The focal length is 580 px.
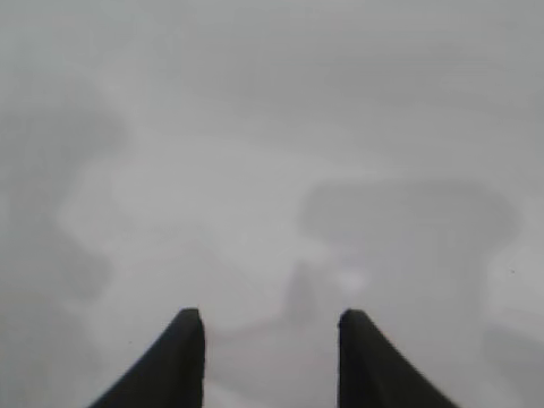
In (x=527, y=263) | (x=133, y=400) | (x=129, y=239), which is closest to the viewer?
(x=133, y=400)

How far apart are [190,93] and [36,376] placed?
0.150 m

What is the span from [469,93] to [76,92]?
184 millimetres

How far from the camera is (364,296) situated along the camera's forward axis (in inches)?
9.50

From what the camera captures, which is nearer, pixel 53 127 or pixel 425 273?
pixel 425 273

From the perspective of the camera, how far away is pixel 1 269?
0.934 ft

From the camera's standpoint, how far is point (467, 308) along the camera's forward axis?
231mm

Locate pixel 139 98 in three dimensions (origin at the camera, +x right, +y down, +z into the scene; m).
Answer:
(-0.063, -0.051, 0.278)

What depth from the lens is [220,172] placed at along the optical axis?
0.865 ft

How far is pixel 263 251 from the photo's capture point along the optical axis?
0.254 meters

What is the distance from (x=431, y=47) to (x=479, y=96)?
0.030m

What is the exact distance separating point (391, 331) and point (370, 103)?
0.096 meters

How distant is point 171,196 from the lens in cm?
26.8

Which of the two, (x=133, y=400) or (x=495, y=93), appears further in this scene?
(x=495, y=93)

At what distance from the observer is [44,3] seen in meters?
0.299

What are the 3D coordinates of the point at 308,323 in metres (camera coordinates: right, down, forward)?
(0.016, 0.050, 0.245)

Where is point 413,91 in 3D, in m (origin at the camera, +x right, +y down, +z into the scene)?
(0.060, -0.048, 0.247)

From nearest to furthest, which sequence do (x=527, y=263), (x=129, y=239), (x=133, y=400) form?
(x=133, y=400), (x=527, y=263), (x=129, y=239)

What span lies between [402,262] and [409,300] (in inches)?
0.62

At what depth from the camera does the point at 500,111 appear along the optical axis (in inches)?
9.33

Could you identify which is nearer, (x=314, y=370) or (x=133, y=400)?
(x=133, y=400)

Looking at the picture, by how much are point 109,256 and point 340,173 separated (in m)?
0.114

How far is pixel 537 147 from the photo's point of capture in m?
0.232
